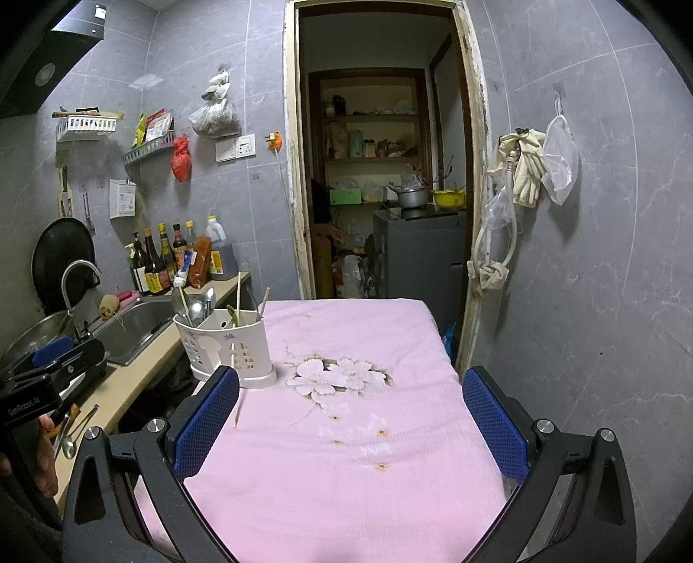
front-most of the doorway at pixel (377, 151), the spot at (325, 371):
The spot at (325, 371).
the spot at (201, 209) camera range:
94 cm.
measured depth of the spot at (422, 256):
136 cm.
